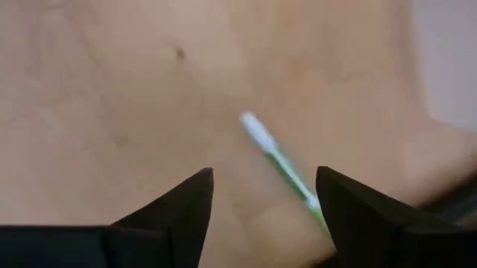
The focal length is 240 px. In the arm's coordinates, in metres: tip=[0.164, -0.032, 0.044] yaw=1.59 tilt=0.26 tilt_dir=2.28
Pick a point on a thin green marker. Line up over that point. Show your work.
Thin green marker: pixel (261, 135)
Going straight down, the gripper lands at: (240, 147)
Offset right in the picture ≈ 0.014 m
Offset up in the picture ≈ 0.008 m
Picture right, in the arm's axes = (cos(yaw), sin(yaw)) = (cos(1.59), sin(1.59)) = (-0.019, 1.000)
Picture up, in the arm's axes = (-sin(yaw), cos(yaw)) = (-1.000, -0.019)
Move = offset right · picture right + offset up · picture up = 0.014 · (-0.019, 1.000) + 0.008 · (-1.000, -0.019) = (-0.008, 0.014) m
Target = tip + move = (0.164, -0.032) + (-0.008, 0.014) = (0.156, -0.018) m
Distance to move = √((-0.008)² + 0.014²) = 0.016 m
Lined up already (within 0.02 m)? 0.016 < 0.02, so yes
